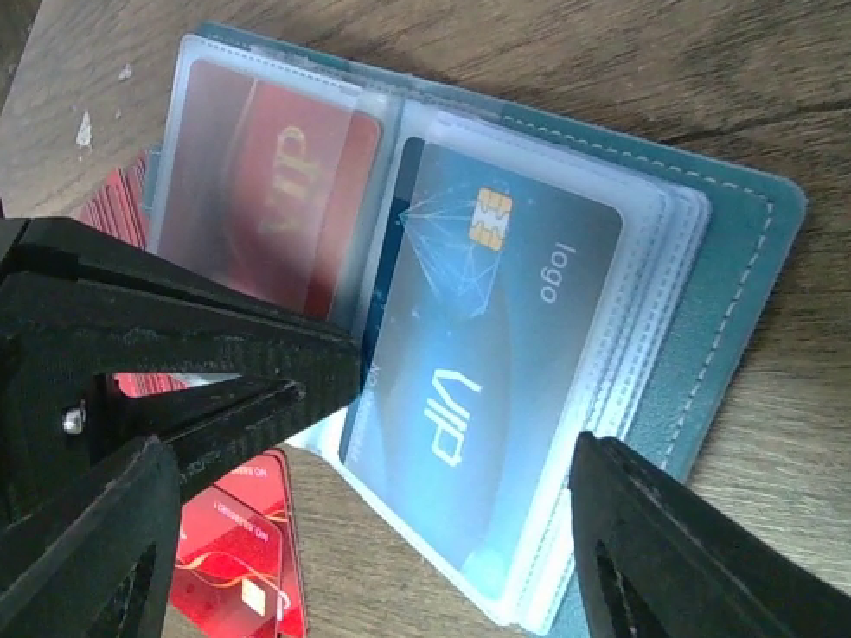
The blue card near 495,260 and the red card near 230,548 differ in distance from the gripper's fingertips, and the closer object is the blue card.
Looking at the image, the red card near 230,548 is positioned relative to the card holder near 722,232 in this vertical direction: down.
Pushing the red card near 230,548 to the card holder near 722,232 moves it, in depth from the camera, closer
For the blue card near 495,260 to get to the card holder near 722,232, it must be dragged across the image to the right.
